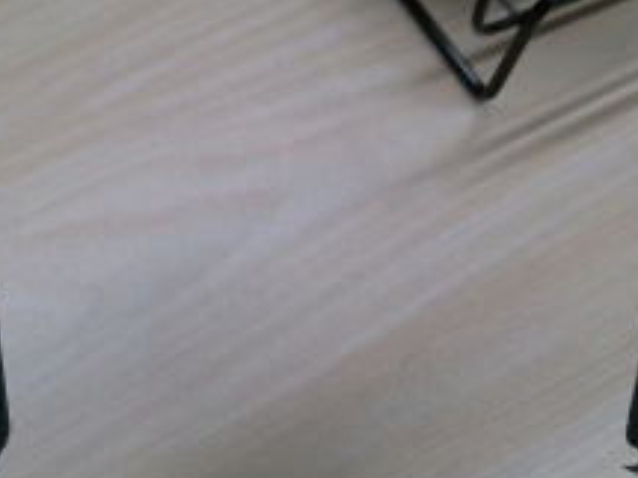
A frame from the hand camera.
Prompt: The point at (577,241): less than 360 mm from camera?
Response: Yep.

Prompt: I need to know if the point at (238,280) is closer than 100 mm to the camera.
Response: Nope.

Prompt: Find the depth of the point at (583,295). (in millimeters) Roughly is fine. Number only.
Response: 189

